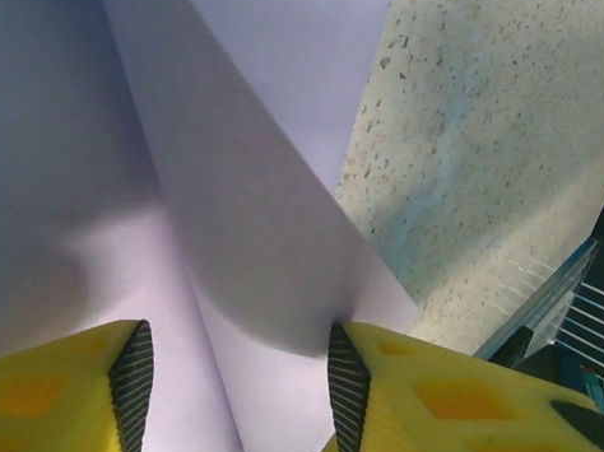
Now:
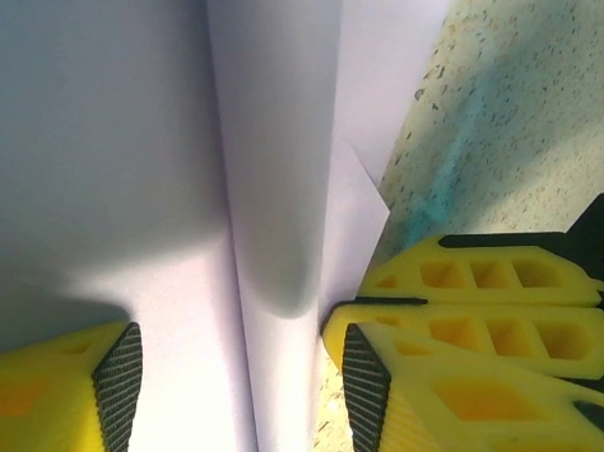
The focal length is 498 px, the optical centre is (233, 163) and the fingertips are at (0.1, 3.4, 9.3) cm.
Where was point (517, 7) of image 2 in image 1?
out of view
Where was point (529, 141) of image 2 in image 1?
[504, 115]
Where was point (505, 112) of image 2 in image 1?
[475, 84]
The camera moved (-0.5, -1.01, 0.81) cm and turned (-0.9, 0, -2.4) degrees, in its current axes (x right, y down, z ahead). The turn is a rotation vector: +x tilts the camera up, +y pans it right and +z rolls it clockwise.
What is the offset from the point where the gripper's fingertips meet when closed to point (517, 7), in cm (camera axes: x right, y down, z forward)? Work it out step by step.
In image 1: out of view, so can't triangulate
Depth by eye: about 14.4 cm
Right of the camera = (x - centre x) * depth / focal length = (517 - 233) * 14.4 / 498 = 8.2 cm
Down from the camera = (y - centre y) * depth / focal length = (7 - 163) * 14.4 / 498 = -4.5 cm
From the fingertips = (right, down, depth) - fingertips = (8.2, -4.5, 14.4) - (0.1, 3.4, 9.3) = (8.1, -7.9, 5.1) cm
If I closed now, would that point be between the fingertips? no
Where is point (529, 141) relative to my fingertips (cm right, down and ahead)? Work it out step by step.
In image 1: (504, 115)
Lens distortion: small
Without the rotation = (504, 115) rotated by (0.9, 0, 2.4) degrees = (506, 119)
Shift in x = 506 - 529 = -23 px
Pixels from centre = 506 - 233 = 273 px
Depth = (focal length * move right - pixels from centre * move ahead) / shift = (498 * (-0.5) - 273 * 0.81) / (-23) = (-249 - 221.13) / (-23) = -470.13 / (-23) = 20.4 cm
Right of the camera: about 12.3 cm
Down from the camera: about -0.9 cm
From the fingertips = (right, down, depth) - fingertips = (12.3, -0.9, 20.4) - (0.1, 3.4, 9.3) = (12.2, -4.3, 11.1) cm
If I closed now, would that point be between the fingertips? no
